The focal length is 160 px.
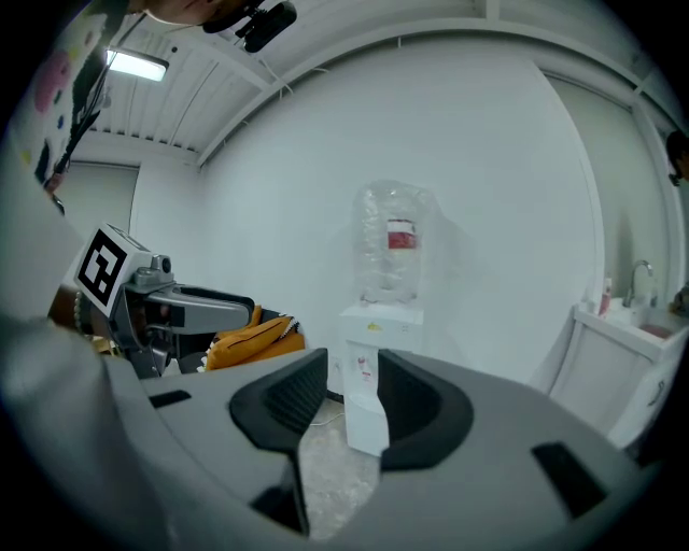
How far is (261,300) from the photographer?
1.244 metres

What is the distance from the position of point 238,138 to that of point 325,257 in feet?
6.676

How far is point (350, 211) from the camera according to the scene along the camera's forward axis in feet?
2.796

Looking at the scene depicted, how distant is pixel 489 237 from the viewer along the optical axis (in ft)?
1.887

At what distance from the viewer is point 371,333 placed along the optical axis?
21.01 inches

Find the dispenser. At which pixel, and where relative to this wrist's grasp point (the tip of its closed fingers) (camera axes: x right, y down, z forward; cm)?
(367,372), offset (7.6, 35.4, 48.7)

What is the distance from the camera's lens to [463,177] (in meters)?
0.593

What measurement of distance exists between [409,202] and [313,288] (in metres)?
0.730

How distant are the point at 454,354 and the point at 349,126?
1.418m

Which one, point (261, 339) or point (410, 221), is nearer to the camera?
point (410, 221)

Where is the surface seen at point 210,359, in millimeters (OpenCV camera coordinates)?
(-648, 406, 559)

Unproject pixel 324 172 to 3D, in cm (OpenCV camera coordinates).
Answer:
(-16.0, -61.6, 90.5)

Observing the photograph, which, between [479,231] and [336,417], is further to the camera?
[336,417]

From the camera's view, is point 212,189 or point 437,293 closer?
point 437,293

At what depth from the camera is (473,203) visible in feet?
1.940

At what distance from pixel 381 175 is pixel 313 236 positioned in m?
0.517

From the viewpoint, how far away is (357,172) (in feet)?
2.670

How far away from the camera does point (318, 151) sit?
0.915 meters
